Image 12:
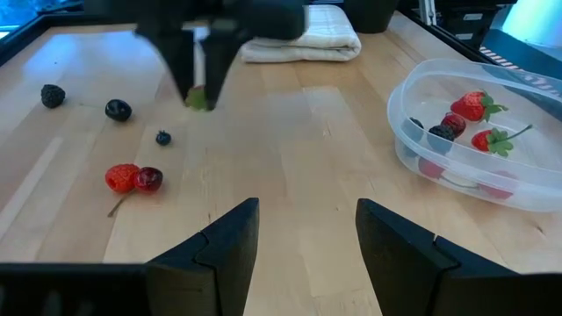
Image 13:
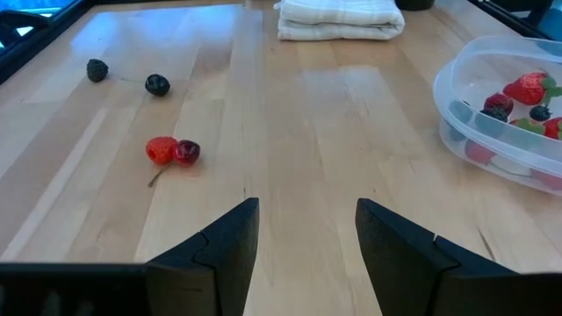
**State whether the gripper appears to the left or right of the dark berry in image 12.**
right

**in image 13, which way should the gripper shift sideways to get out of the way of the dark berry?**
left

